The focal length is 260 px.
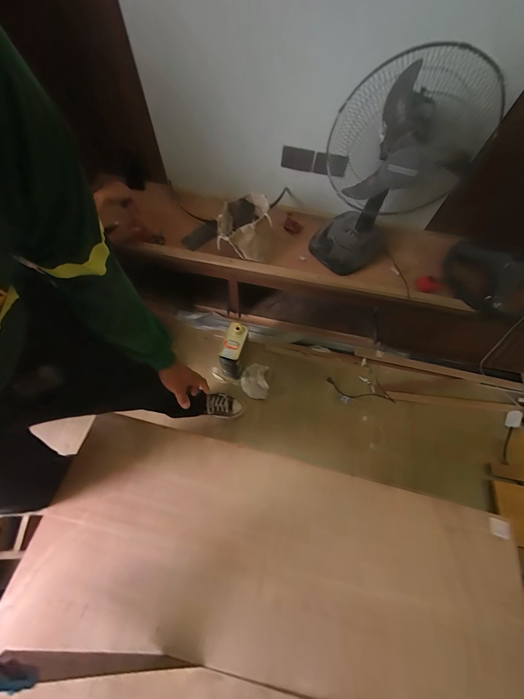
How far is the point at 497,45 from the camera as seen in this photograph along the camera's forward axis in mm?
543

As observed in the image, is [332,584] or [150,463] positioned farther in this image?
[150,463]

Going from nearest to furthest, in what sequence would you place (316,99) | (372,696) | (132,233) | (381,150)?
(372,696)
(381,150)
(316,99)
(132,233)

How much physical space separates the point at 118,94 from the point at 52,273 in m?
1.101

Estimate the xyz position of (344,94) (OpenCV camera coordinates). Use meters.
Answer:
(0.221, -0.686, 0.710)

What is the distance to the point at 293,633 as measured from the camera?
1.896 ft

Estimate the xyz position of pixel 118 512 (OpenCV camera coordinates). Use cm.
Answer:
(-36.0, 41.0, 66.4)

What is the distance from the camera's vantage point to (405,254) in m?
1.053

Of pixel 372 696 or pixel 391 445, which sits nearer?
pixel 372 696

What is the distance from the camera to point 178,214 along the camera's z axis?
3.892ft

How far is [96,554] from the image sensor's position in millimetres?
623

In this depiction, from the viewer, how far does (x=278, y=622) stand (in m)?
0.587

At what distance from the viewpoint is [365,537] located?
26.40 inches

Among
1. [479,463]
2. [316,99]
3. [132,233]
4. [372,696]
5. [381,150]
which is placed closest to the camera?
[372,696]

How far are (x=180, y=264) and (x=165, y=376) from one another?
64.4 centimetres

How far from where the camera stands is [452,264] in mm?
1056

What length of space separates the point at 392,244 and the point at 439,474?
0.965m

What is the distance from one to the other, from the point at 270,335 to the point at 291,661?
3.474 feet

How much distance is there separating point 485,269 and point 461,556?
95.9cm

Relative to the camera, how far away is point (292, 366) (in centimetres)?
129.7

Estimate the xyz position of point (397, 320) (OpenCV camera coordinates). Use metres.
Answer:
(0.624, -0.135, 1.215)

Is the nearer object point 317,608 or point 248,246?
point 317,608

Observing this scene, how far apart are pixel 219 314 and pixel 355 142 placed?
0.884 meters
